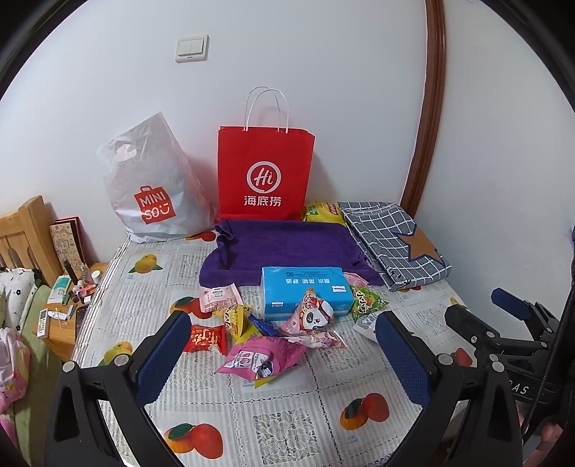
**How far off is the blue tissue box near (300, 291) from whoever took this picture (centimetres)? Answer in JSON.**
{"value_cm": 36.2}

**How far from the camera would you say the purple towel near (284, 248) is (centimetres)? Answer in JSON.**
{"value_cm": 55.4}

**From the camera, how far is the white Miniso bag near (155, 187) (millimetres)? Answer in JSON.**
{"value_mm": 423}

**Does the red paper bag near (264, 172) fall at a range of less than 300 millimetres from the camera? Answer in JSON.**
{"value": false}

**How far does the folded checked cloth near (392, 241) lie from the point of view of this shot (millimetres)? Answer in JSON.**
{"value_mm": 598}

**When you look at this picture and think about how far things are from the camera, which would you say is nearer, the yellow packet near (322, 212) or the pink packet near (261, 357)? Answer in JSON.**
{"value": "pink packet"}

